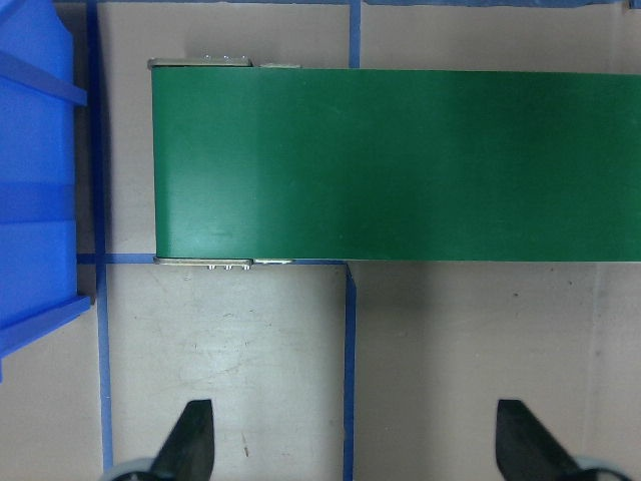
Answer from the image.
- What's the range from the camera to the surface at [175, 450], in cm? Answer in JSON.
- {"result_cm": 11}
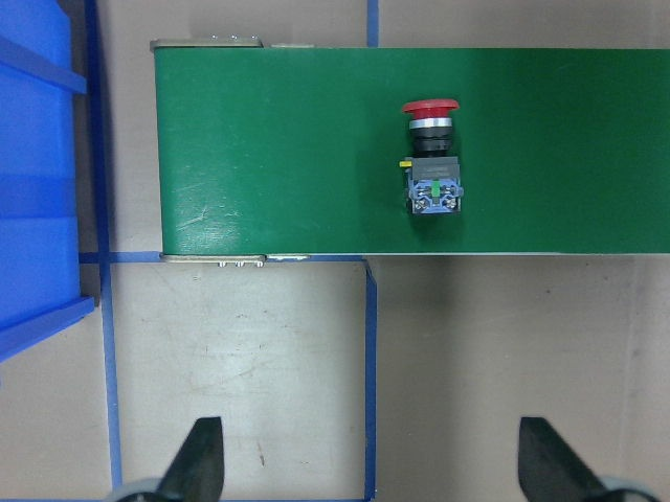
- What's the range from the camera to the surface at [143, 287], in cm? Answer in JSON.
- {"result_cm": 44}
